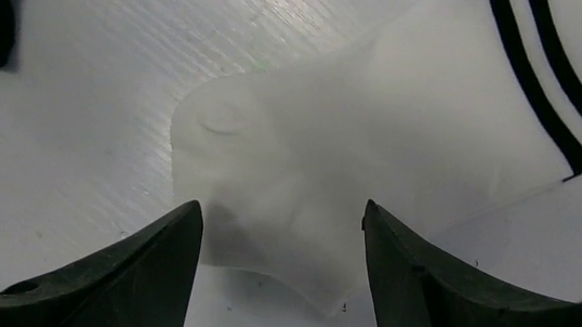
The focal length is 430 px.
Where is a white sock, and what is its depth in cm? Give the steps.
Pixel: (428, 120)
Endpoints: (390, 24), (479, 213)
Size in pixels = sqrt((479 - 390)^2 + (213 - 24)^2) = 209 px
True size: about 7.6 cm
Depth = focal length * true size / size in pixels = 430 * 7.6 / 209 = 15.6 cm
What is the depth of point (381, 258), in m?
0.117
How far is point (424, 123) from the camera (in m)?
0.152
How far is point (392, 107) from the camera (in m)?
0.151
